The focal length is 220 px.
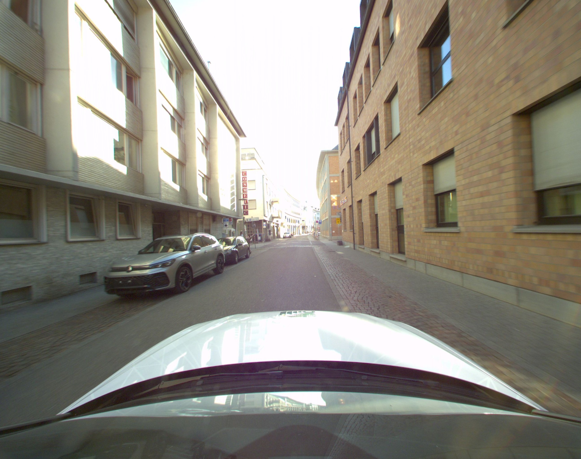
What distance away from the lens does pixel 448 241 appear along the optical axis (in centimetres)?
588

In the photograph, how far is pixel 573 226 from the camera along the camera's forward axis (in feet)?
10.5

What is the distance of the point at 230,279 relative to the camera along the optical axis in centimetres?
724

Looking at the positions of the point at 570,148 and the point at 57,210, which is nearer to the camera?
the point at 570,148

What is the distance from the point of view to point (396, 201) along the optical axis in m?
9.83

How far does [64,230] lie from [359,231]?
590 inches

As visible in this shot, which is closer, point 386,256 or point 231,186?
point 386,256

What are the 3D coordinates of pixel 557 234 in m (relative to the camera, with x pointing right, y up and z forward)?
(4.04, -0.10, 3.34)

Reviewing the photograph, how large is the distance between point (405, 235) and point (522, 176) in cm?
453

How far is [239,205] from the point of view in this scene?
2322 centimetres

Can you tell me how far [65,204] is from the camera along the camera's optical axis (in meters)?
6.31

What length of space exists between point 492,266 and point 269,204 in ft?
127

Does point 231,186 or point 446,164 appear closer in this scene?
point 446,164

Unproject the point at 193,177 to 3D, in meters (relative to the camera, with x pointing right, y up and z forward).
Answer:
(-6.06, 2.96, 12.98)

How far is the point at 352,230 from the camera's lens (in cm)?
1796

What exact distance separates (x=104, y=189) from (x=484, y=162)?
10341 millimetres

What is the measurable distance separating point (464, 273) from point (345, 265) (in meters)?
4.64

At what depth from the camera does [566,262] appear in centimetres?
324

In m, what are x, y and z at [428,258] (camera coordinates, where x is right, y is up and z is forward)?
(4.24, -0.94, 6.90)

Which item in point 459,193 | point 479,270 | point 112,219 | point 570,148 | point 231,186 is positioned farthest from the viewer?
point 231,186

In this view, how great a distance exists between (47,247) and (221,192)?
12995 mm

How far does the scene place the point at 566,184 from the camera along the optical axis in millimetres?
3432

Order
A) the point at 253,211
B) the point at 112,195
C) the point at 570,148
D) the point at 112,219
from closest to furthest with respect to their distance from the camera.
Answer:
the point at 570,148 → the point at 112,195 → the point at 112,219 → the point at 253,211
